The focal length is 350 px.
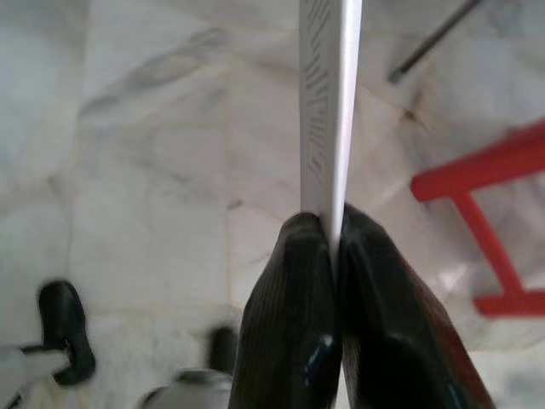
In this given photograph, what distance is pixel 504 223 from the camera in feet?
2.830

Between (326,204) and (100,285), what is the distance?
2.416 feet

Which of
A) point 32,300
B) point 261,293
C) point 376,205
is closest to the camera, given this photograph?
point 261,293

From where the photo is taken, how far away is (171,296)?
0.708 meters

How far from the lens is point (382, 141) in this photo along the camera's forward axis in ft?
2.819

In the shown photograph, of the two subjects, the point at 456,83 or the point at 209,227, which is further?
the point at 456,83

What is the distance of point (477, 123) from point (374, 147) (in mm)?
297

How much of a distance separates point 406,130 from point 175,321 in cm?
70.5

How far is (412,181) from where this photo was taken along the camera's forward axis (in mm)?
847

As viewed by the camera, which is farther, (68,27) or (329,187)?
(68,27)

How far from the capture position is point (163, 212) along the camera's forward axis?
74.0 cm

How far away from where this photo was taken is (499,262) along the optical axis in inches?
27.56

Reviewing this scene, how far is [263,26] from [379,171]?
46.9cm

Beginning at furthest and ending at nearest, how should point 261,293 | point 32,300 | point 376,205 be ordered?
point 376,205
point 32,300
point 261,293

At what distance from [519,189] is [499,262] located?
0.287 metres

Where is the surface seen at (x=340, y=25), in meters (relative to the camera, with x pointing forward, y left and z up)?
(0.066, -0.013, 0.034)

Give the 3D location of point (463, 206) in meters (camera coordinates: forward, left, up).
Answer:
(0.726, -0.409, -0.011)

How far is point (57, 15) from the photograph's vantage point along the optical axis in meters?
0.845

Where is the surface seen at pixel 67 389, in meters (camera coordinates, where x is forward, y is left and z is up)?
(0.658, 0.386, -0.358)

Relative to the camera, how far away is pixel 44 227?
711 millimetres

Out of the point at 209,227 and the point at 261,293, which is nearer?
the point at 261,293

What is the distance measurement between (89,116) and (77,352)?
0.497 metres

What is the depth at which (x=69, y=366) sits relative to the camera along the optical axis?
638 mm
